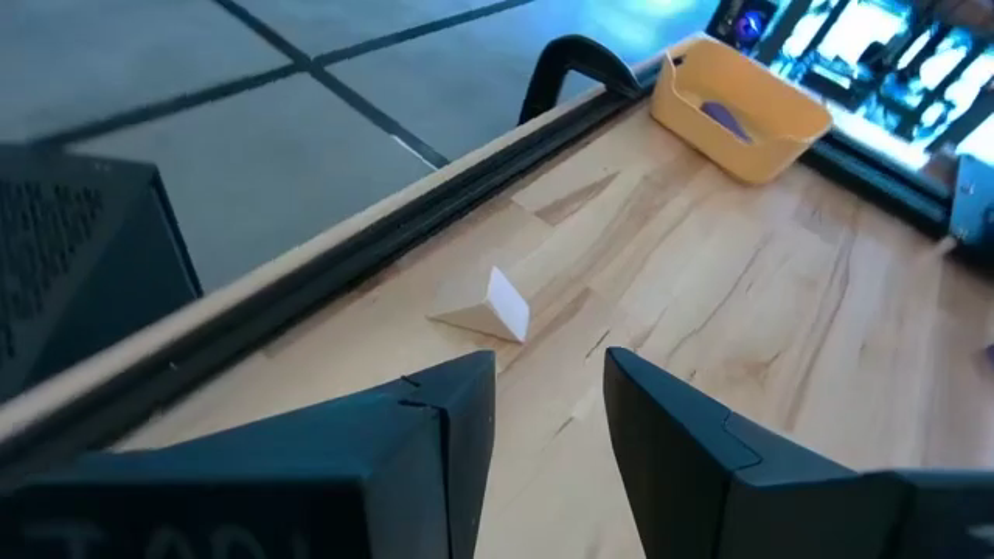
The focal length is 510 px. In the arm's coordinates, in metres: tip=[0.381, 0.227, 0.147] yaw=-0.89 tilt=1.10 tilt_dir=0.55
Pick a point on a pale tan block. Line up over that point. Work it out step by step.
Pale tan block: at (505, 303)
Going straight down, the gripper lands at: (443, 555)
Gap right in the image ≈ 0.023 m
Gap up in the image ≈ 0.128 m
Image right, in the arm's axes = (cos(yaw), sin(yaw)) = (cos(-0.89), sin(-0.89)) = (0.629, -0.777)
Image up, in the arm's axes = (-sin(yaw), cos(yaw)) = (0.777, 0.629)
Move = gap right × image right + gap up × image up = 0.023 × (0.629, -0.777) + 0.128 × (0.777, 0.629) = (0.114, 0.063) m
Target = tip + move = (0.381, 0.227) + (0.114, 0.063) = (0.495, 0.290) m
Length of the move = √(0.114² + 0.063²) = 0.130 m
Lined up to begin with (within 0.02 m)? 0.130 ≥ 0.02, so no
